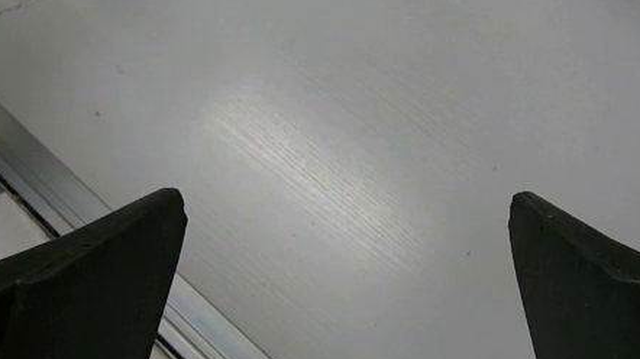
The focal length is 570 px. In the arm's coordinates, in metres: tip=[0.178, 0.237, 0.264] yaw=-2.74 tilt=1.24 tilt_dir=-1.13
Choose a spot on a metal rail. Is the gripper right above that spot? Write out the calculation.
Metal rail: at (64, 207)
Going straight down, the gripper lands at: (406, 292)
Offset right in the picture ~ -0.255 m
Offset up in the picture ~ 0.062 m
Picture right, in the arm's axes = (cos(yaw), sin(yaw)) = (cos(-2.74), sin(-2.74)) = (-0.920, -0.391)
Picture up, in the arm's axes = (-sin(yaw), cos(yaw)) = (0.391, -0.920)
Move = offset right * picture right + offset up * picture up = -0.255 * (-0.920, -0.391) + 0.062 * (0.391, -0.920) = (0.259, 0.043) m
New position = tip + move = (0.178, 0.237) + (0.259, 0.043) = (0.437, 0.280) m
Length of the move = sqrt(0.259**2 + 0.043**2) = 0.263 m
Lined up (within 0.02 m)? 0.263 >= 0.02, so no
